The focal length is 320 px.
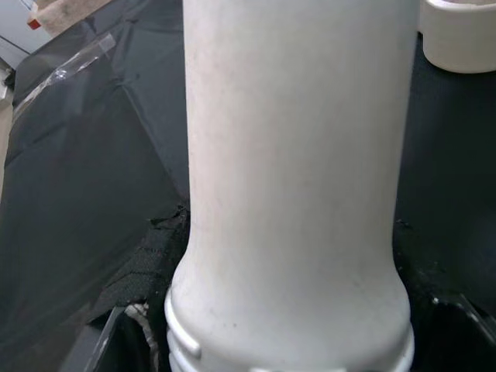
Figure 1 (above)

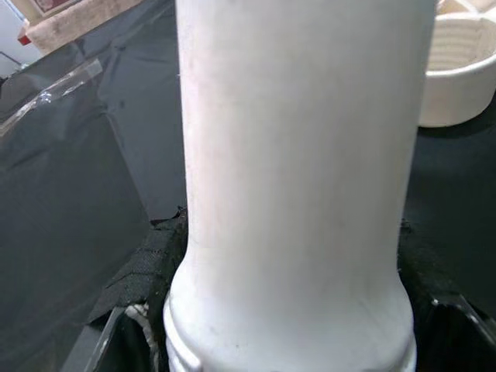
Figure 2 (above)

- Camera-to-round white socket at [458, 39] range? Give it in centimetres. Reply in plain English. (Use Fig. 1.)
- The camera's distance to the round white socket at [458, 39] comes out to 15.6 cm.
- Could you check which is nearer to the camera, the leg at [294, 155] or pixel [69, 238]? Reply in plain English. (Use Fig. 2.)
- When the leg at [294, 155] and pixel [69, 238] are compared by distance to the camera, the closer is the leg at [294, 155].
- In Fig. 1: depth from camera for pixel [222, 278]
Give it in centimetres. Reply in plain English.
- The distance between the lens and pixel [222, 278] is 5.7 cm.
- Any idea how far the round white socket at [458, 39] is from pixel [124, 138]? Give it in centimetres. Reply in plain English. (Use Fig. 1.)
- The straight-line distance between the round white socket at [458, 39] and pixel [124, 138] is 23.1 cm.
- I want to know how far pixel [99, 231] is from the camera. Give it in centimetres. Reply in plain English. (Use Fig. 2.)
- Relative to the camera, pixel [99, 231] sits at a depth of 21.3 cm.
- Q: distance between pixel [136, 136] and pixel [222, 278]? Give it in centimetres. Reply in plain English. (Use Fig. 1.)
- Taking depth into account, pixel [136, 136] and pixel [222, 278] are 21.6 cm apart.
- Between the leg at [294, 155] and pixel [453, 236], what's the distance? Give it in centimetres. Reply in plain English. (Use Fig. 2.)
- The segment joining the leg at [294, 155] and pixel [453, 236] has a length of 11.4 cm.
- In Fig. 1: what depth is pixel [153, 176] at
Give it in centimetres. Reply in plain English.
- The estimated depth of pixel [153, 176] from the camera is 20.8 cm.
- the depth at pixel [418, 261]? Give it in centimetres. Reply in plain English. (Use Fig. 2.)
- Relative to the camera, pixel [418, 261] sits at a depth of 6.9 cm.
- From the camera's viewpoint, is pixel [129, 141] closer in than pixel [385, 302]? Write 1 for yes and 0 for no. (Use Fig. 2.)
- 0
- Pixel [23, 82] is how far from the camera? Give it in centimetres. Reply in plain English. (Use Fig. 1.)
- Pixel [23, 82] sits 47.8 cm from the camera.
